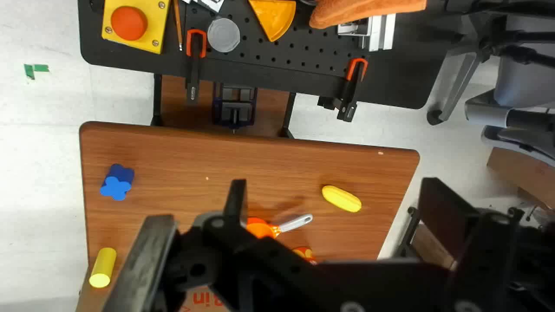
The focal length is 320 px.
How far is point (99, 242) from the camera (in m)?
0.551
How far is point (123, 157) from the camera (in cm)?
48.8
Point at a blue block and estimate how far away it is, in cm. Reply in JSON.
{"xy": [118, 180], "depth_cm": 46.3}
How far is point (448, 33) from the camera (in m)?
0.536
